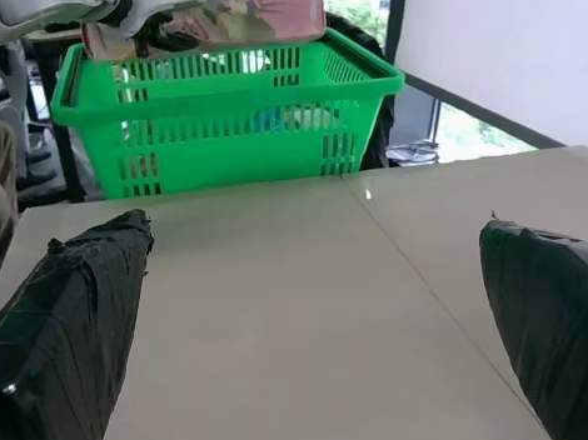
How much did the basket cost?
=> Can't tell from the photo.
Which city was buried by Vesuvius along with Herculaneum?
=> Pompeii.
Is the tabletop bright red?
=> No, the tabletop is a pale beige.
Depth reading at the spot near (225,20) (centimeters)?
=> ~55.8 cm.
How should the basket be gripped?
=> Grip it firmly by the rim and keep it level so the items on top don't slide off.
